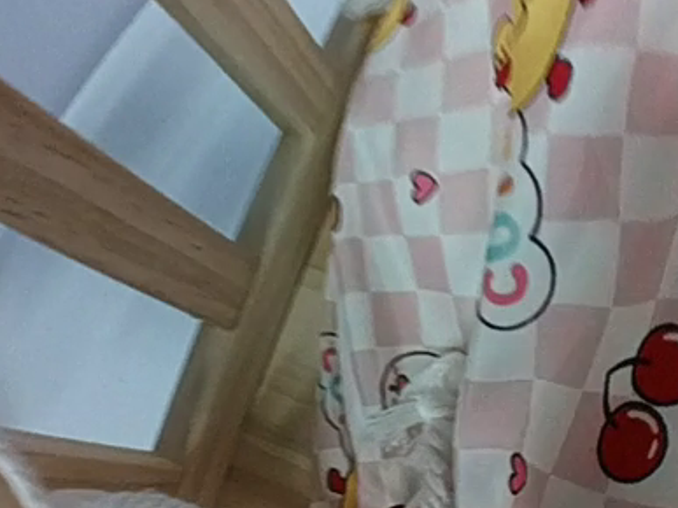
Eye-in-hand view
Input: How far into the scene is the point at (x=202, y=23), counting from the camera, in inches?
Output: 6.1 inches
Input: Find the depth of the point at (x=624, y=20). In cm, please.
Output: 9.8 centimetres
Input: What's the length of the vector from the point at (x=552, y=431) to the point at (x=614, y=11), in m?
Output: 0.080 metres
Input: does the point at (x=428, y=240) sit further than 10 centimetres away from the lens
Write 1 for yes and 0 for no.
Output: 1
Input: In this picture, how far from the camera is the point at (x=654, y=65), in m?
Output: 0.094 metres
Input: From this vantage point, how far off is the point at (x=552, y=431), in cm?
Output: 10.2 centimetres
